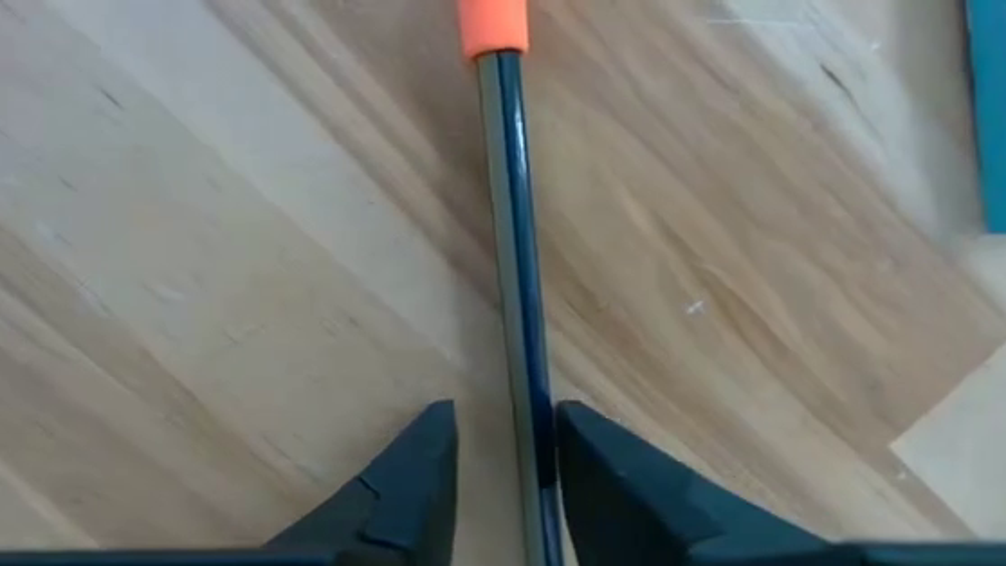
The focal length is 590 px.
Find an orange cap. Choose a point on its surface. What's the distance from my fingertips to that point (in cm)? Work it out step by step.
Where the fingertips would meet: at (515, 427), depth ≈ 10.9 cm
Orange cap: at (491, 27), depth ≈ 8.8 cm
Forward = object depth − fingertip depth = 8.8 − 10.9 = -2.1 cm
Right of the fingertips ≈ -0.6 cm
Down from the fingertips ≈ -6.3 cm
Total distance = √(forward² + right² + down²) = √((-2.1)² + (-0.6)² + (-6.3)²) = 6.7 cm
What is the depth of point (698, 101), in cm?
9.9
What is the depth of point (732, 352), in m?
0.110
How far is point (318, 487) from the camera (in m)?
0.112
